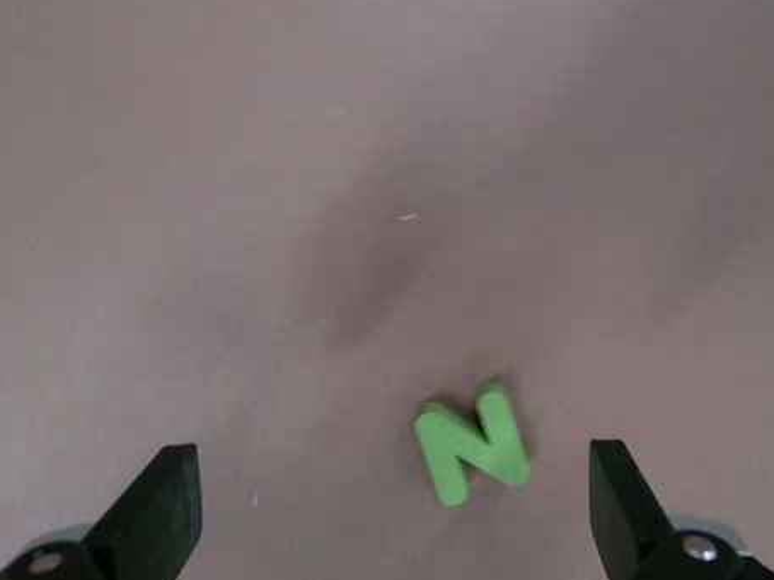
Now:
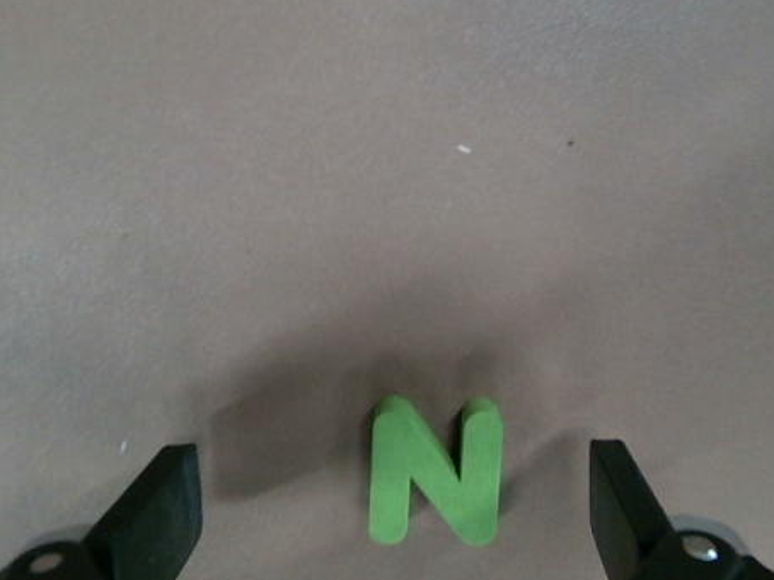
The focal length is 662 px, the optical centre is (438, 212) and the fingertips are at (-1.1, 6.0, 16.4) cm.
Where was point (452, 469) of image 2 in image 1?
[482, 439]
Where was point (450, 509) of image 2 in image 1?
[490, 465]
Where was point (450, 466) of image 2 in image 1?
[480, 438]
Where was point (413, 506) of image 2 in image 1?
[467, 474]
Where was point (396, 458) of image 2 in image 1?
[440, 443]
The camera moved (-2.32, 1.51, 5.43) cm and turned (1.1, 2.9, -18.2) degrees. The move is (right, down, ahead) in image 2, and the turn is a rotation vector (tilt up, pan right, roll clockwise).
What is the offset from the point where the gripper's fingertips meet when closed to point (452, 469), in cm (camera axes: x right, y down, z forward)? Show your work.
Same point in image 1: (482, 439)
Lens distortion: small
With the camera's turn undone = (482, 439) rotated by (-1.1, -2.9, 18.2) degrees = (374, 450)
Shift in x = 374 - 452 = -78 px
Pixels from centre = 374 - 438 = -64 px
Depth = (focal length · move right - pixels from centre · move ahead) / shift = (662 · (-2.32) - (-64) · 5.43) / (-78) = (-1535.84 - (-347.52)) / (-78) = -1188.32 / (-78) = 15.2 cm
Right of the camera = (x - centre x) · depth / focal length = (452 - 438) · 15.2 / 662 = 0.3 cm
Down from the camera = (y - centre y) · depth / focal length = (469 - 212) · 15.2 / 662 = 5.9 cm
From the fingertips = (right, down, depth) - fingertips = (0.3, 5.9, 15.2) - (-1.1, 6.0, 16.4) = (1.4, -0.1, -1.2) cm
If I closed now, would that point be between the fingertips? yes
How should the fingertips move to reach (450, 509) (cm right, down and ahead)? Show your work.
Same point in image 1: (490, 465)
Lens distortion: small
With the camera's turn undone = (490, 465) rotated by (-1.1, -2.9, 18.2) degrees = (373, 478)
Shift in x = 373 - 450 = -77 px
Pixels from centre = 373 - 438 = -65 px
Depth = (focal length · move right - pixels from centre · move ahead) / shift = (662 · (-2.32) - (-65) · 5.43) / (-77) = (-1535.84 - (-352.95)) / (-77) = -1182.89 / (-77) = 15.4 cm
Right of the camera = (x - centre x) · depth / focal length = (450 - 438) · 15.4 / 662 = 0.3 cm
Down from the camera = (y - centre y) · depth / focal length = (509 - 212) · 15.4 / 662 = 6.9 cm
From the fingertips = (right, down, depth) - fingertips = (0.3, 6.9, 15.4) - (-1.1, 6.0, 16.4) = (1.4, 0.9, -1.0) cm
If I closed now, would that point be between the fingertips? yes
